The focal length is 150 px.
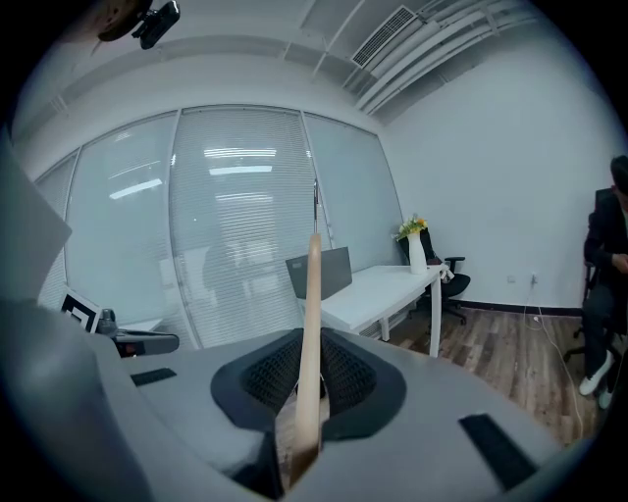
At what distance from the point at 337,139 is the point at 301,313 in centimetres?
163.7

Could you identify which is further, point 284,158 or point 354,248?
point 354,248

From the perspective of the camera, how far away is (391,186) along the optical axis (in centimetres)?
158.9

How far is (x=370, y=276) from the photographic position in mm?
994

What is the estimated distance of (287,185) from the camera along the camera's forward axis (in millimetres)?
1039

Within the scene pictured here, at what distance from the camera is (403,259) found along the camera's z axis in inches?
62.80

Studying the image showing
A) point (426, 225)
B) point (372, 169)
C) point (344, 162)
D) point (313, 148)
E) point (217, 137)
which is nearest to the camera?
point (426, 225)

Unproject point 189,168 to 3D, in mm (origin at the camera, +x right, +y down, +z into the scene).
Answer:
(-837, -576, 739)

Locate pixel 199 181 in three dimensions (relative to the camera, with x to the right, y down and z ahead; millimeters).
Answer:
(-752, -472, 773)

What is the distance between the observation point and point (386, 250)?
1452mm

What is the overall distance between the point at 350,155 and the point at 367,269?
1155mm

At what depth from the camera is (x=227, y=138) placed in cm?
84.7

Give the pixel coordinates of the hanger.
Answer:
(310,323)

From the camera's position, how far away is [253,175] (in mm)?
934

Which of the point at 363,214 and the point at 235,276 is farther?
the point at 363,214

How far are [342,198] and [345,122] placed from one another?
3.418 ft

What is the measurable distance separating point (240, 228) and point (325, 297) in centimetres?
67.1

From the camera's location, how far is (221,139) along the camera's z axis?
82.8 cm

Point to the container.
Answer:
(323, 271)
